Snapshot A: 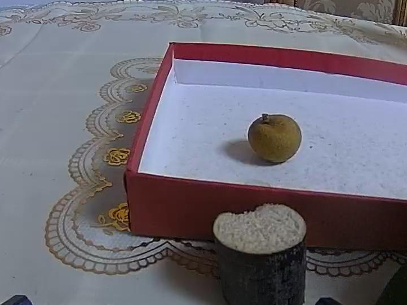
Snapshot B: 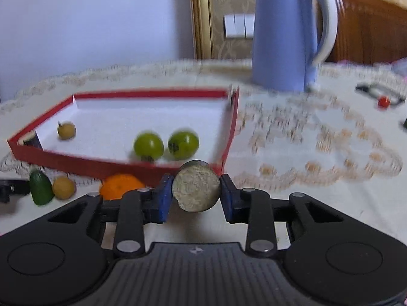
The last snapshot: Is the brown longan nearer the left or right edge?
left
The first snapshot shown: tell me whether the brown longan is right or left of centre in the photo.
right
